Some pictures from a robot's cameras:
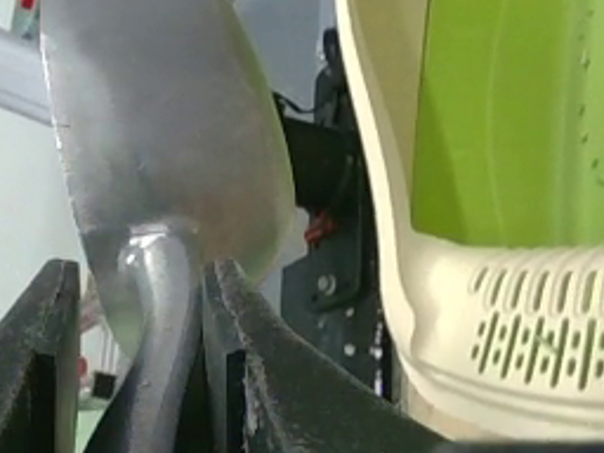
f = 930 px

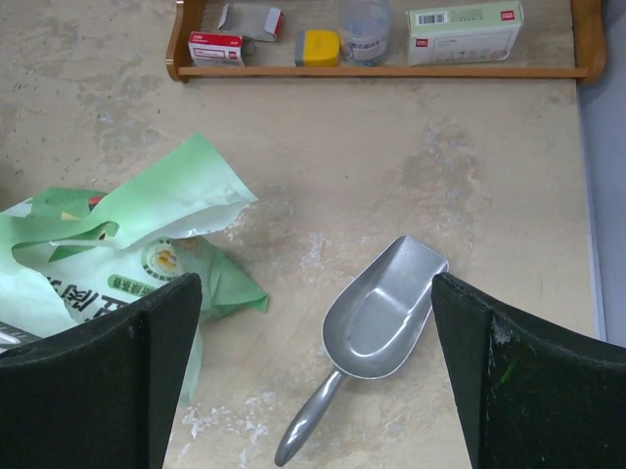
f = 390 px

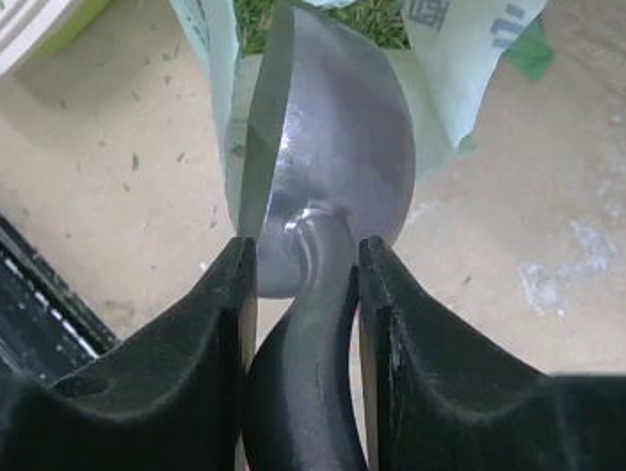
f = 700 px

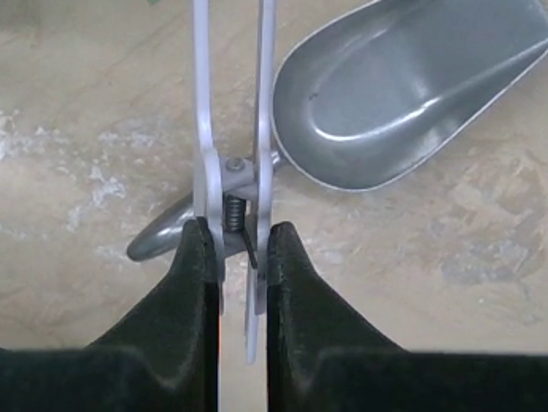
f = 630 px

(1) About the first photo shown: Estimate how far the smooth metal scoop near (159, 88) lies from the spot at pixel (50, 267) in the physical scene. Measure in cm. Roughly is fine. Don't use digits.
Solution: five centimetres
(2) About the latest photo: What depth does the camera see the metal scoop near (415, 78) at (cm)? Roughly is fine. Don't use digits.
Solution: thirty-two centimetres
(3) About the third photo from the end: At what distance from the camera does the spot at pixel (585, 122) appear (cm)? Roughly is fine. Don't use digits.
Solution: forty-two centimetres
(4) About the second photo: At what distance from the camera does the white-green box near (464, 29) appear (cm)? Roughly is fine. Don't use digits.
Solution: forty centimetres
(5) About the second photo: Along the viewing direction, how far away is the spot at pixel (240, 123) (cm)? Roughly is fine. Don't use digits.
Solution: forty-seven centimetres
